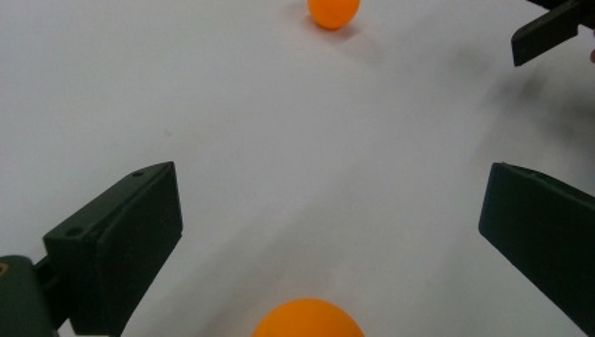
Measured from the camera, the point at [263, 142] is 17 cm away.
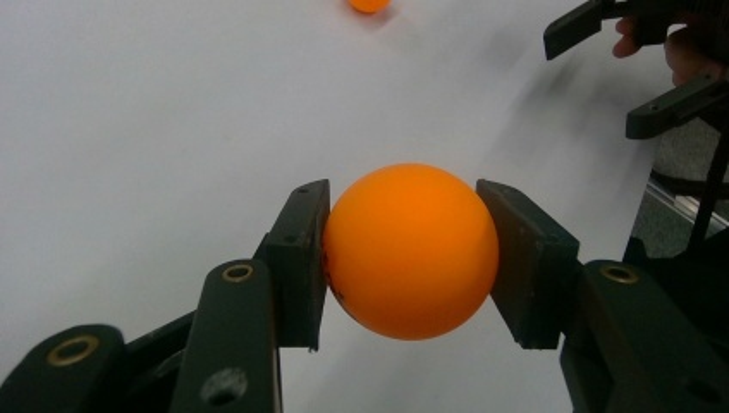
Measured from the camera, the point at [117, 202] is 20 cm away.
